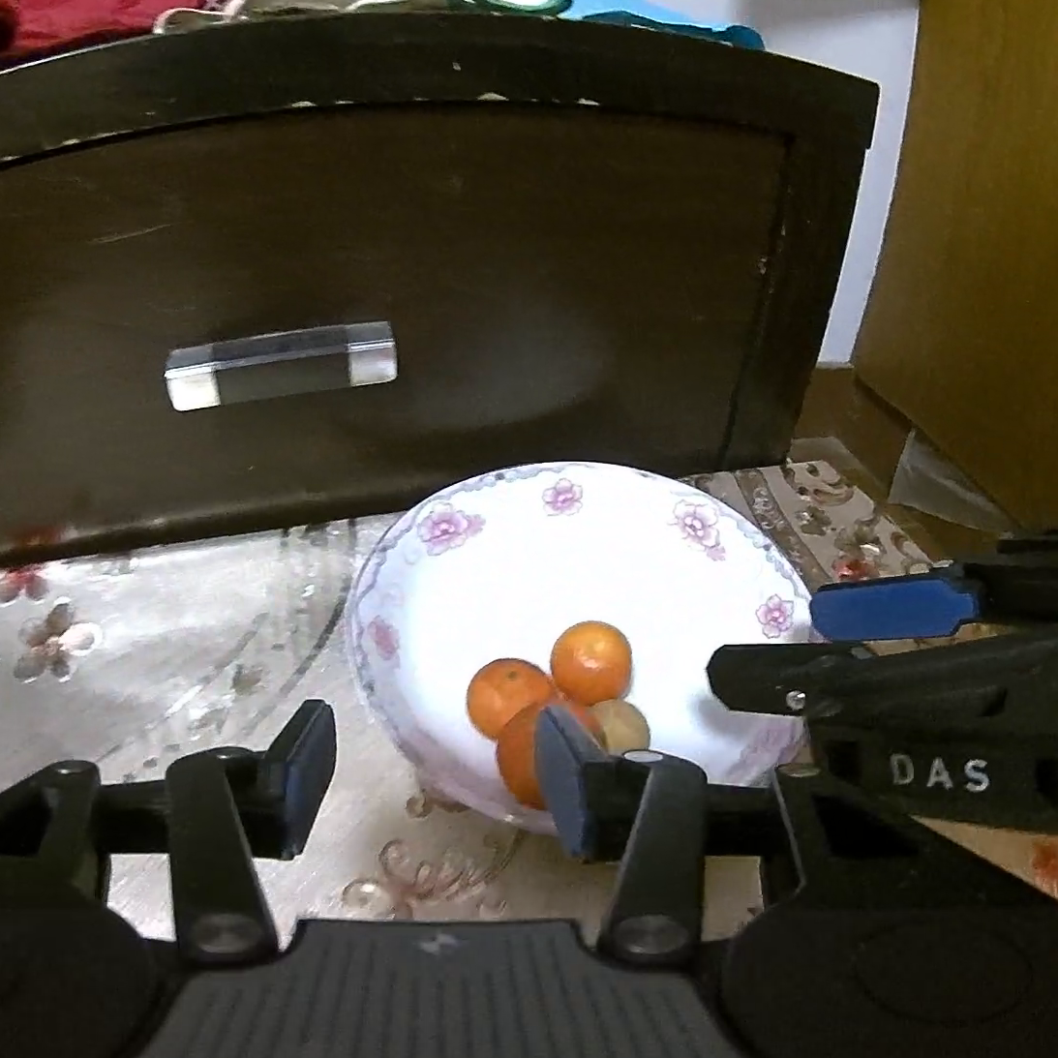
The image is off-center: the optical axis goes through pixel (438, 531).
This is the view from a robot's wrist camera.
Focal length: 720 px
<question>Report the vector from the camera to the metal handle as three numbers in m, with axes x right, y down, z forward.</question>
<answer>(-0.059, -0.071, 0.263)</answer>
